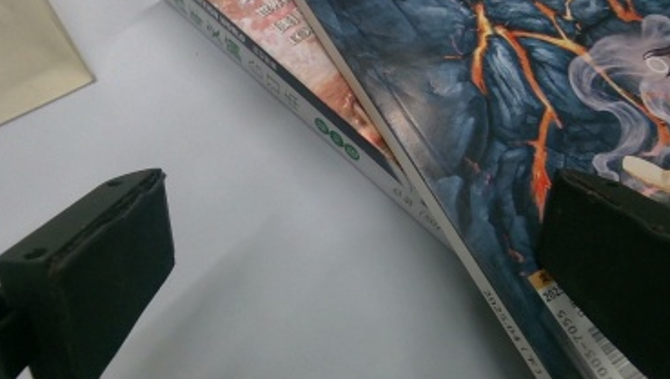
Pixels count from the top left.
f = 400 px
Checking: how far is the spot at (22, 29) from my camera right now?
15.8 cm
Estimate how far from the lens the spot at (155, 118) is.
14.5 cm
Find the depth of the spot at (525, 209).
10.6 cm
Is the spot at (634, 370) out past 17 cm from the camera?
nope
